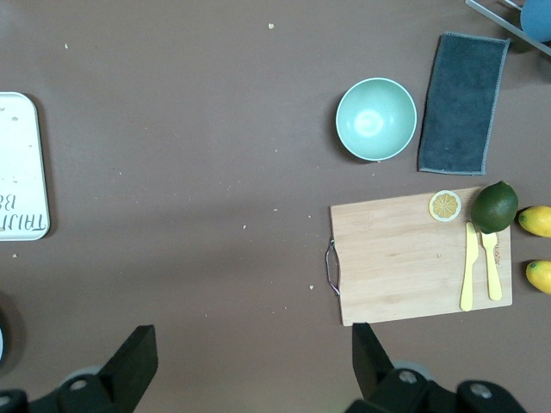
[request] Camera distance of the surface at (140, 73)? A rough figure will do.
[reply] 58 centimetres
[request] So is the surface at (514, 274) further from the camera than 30 centimetres, would you say? Answer yes or no.
[reply] yes
[request] Taking depth into account, what's the distance between the surface at (140, 73) and the surface at (404, 177)? A rough figure will do.
[reply] 50 centimetres
[request] i need the depth for the surface at (93, 136)
A rough figure will do.
[reply] 60 centimetres
[request] Tell me the distance between the surface at (509, 240) and the surface at (21, 266). A rough figure will do.
[reply] 92 centimetres
[request] The surface at (93, 136) from the surface at (48, 309), distance? A rough figure will do.
[reply] 35 centimetres
